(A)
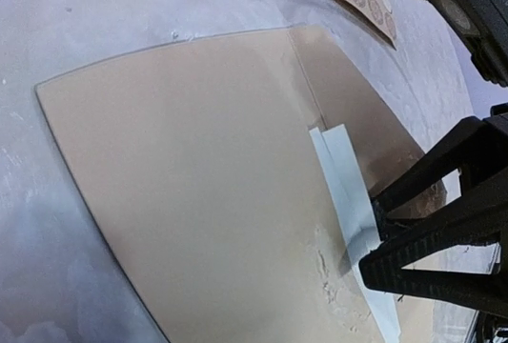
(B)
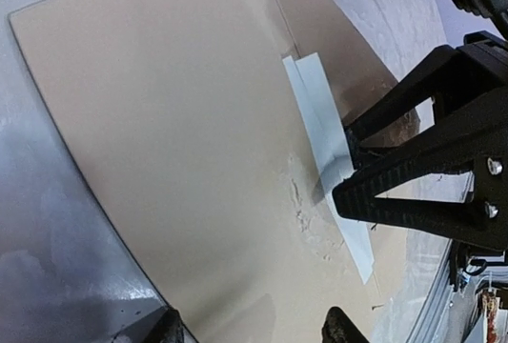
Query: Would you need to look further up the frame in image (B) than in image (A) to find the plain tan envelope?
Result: Yes.
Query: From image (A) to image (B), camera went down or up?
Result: Down.
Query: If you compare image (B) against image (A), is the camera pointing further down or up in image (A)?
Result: Up.
